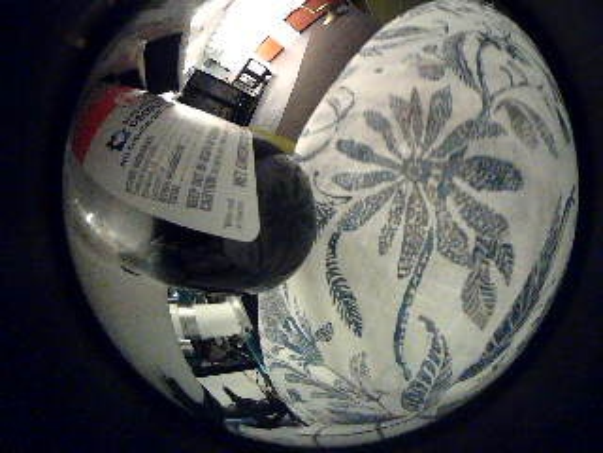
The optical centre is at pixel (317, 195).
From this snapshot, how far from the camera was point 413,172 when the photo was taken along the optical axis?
0.060 m

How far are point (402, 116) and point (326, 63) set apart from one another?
7.713ft

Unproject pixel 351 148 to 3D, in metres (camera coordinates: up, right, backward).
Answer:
(0.025, 0.019, -0.086)

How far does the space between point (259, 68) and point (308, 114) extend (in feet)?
9.598

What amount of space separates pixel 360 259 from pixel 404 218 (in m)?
0.031

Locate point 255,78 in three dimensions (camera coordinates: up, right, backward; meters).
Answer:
(2.803, -1.678, -2.817)

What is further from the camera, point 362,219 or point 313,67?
point 313,67

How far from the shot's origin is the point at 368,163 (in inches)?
3.04

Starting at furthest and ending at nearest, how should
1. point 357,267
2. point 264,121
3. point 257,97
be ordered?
point 257,97 > point 264,121 > point 357,267

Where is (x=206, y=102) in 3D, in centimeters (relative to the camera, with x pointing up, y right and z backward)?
(184.5, -247.2, -219.2)

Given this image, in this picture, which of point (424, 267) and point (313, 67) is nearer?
point (424, 267)

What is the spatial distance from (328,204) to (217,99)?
378.3 centimetres

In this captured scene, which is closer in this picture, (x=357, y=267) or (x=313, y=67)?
(x=357, y=267)

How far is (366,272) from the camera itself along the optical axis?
2.54 inches

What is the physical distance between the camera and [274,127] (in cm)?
189.5

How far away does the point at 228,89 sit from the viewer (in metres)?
2.404

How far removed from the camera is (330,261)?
7.9 centimetres

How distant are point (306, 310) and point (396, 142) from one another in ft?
0.399

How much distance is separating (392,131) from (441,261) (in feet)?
0.225

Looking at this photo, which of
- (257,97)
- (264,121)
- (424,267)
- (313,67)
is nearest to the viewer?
(424,267)

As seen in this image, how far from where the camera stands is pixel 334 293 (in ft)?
0.236

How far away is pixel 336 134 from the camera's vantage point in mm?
96

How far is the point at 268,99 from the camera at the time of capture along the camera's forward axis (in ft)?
8.229
